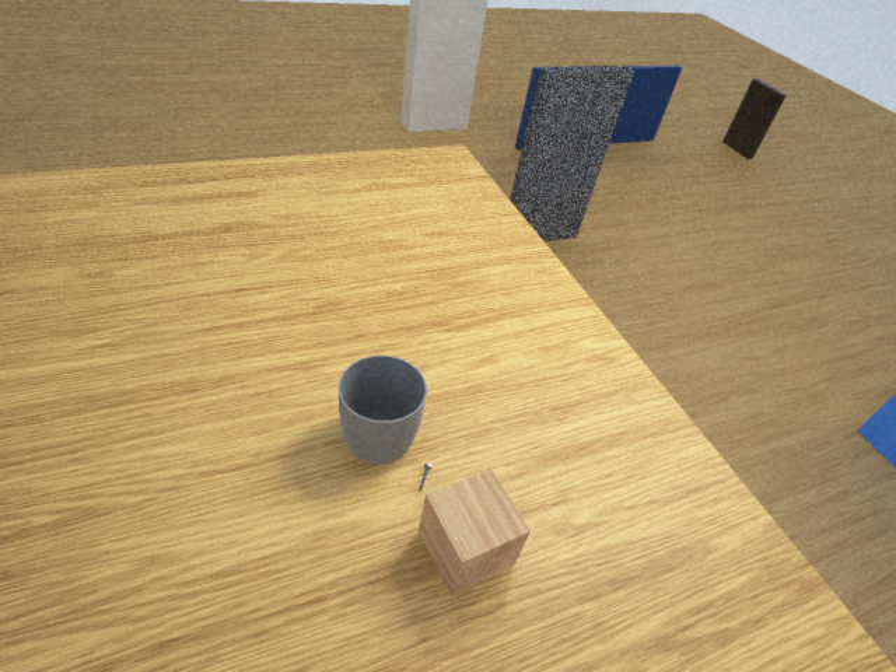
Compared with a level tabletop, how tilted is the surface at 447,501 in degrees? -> 0
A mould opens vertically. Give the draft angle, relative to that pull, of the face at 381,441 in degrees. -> 3
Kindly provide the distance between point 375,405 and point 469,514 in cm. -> 15.7
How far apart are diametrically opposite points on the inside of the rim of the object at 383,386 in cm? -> 6.8
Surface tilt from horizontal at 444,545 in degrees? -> 89
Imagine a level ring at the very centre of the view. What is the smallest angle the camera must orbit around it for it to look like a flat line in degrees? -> 44
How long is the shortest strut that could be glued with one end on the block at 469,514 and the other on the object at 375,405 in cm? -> 5.9
